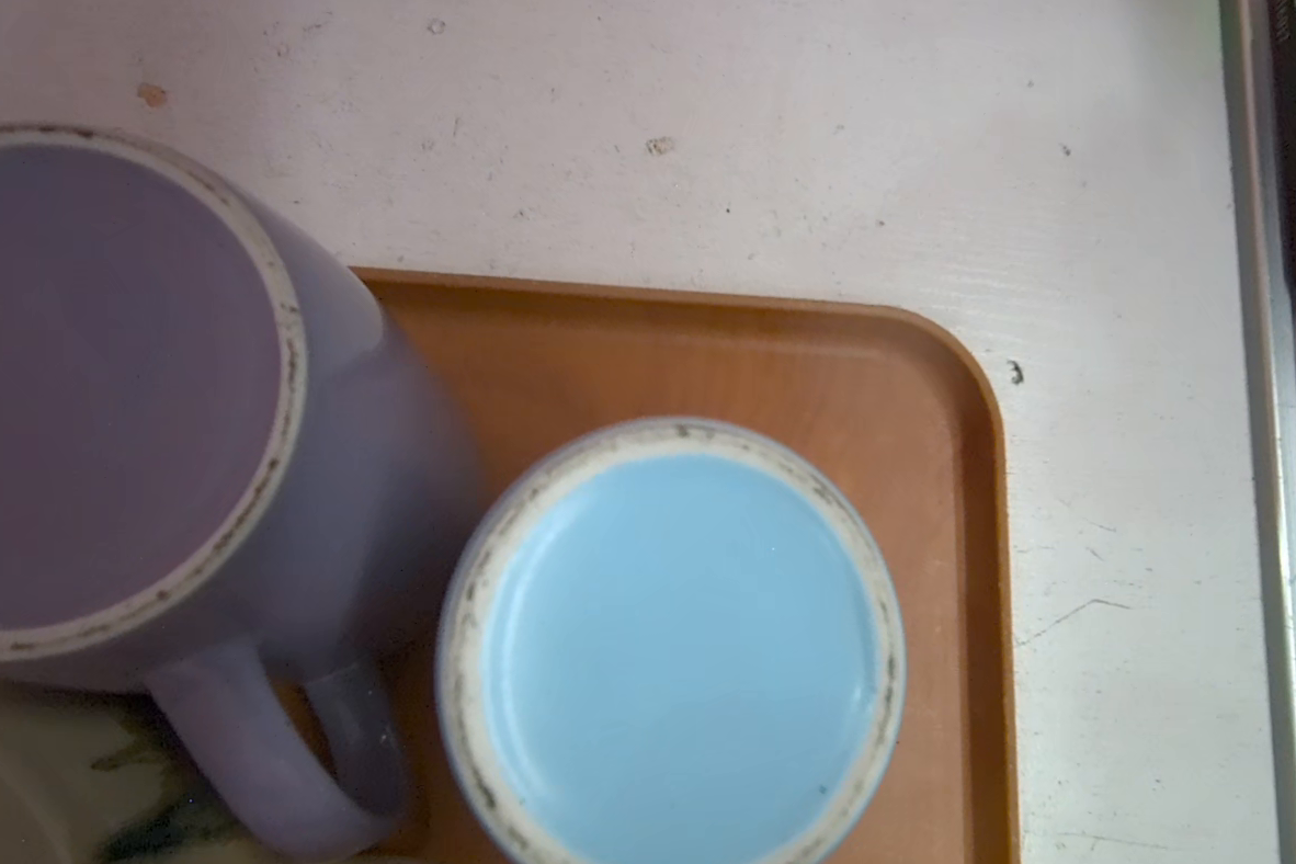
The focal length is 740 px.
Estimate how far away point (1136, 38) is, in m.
0.238
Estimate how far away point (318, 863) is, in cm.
13.5
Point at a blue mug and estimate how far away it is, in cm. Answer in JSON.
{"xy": [677, 659], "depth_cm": 9.3}
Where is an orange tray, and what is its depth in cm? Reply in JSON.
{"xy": [715, 352], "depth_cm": 20.3}
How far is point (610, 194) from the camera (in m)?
0.208
